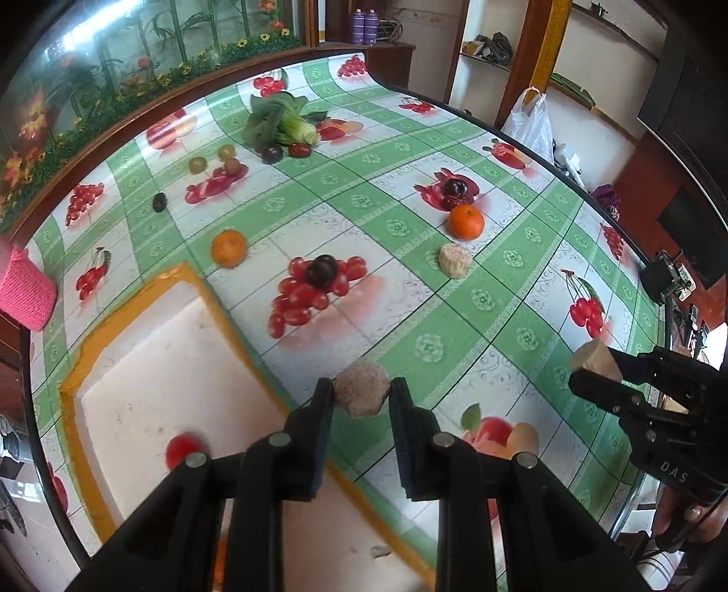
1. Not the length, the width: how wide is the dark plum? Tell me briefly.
Around 1 inch across.
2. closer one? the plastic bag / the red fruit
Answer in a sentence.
The red fruit is closer to the camera.
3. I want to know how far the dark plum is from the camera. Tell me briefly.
Approximately 8 inches.
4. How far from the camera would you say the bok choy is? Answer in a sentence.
It's 11 inches away.
